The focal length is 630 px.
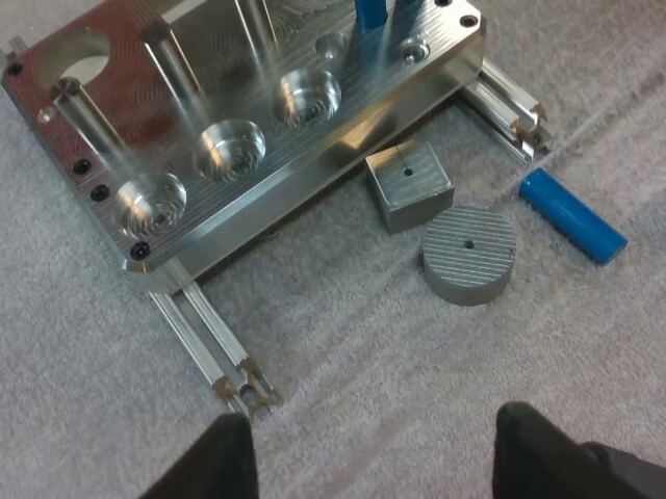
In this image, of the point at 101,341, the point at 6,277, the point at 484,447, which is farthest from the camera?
the point at 6,277

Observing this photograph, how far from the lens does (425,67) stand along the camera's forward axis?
354mm

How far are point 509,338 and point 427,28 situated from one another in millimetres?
181

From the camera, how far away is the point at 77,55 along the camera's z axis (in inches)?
16.13

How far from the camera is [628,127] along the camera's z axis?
0.388 meters

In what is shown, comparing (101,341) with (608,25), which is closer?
(101,341)

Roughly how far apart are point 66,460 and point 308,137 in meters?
0.218

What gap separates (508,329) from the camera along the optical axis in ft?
1.132

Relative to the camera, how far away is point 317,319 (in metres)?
0.361

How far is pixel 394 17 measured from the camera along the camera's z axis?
0.371 metres

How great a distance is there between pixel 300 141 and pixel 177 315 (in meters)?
0.116

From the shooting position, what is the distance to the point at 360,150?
367 mm

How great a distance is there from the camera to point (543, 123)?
39.6 centimetres

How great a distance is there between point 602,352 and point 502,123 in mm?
143

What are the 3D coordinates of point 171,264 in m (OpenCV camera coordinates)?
(-0.091, 0.002, 0.332)

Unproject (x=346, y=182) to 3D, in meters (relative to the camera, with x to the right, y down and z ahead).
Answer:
(0.000, -0.049, 0.396)

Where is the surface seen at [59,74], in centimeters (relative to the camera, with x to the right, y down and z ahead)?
(-18.2, -11.9, 40.6)

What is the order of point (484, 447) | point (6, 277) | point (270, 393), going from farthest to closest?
point (6, 277)
point (270, 393)
point (484, 447)

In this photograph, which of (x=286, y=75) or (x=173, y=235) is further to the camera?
(x=286, y=75)

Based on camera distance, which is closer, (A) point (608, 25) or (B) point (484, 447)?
(B) point (484, 447)

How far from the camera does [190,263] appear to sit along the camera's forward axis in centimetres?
34.2

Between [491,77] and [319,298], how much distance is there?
0.171 m

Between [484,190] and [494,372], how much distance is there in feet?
0.365
